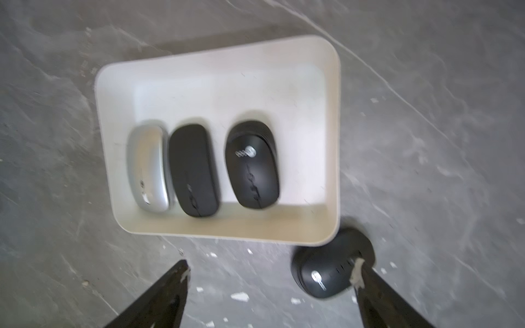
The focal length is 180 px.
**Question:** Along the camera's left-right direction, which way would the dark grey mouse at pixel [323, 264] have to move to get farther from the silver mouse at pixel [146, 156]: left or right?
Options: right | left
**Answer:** right

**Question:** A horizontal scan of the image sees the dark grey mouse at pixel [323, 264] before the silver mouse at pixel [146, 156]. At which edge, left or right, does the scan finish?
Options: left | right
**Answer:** left

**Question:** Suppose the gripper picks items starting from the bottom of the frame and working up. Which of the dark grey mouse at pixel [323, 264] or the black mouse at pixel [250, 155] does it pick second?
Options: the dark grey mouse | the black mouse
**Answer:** the black mouse

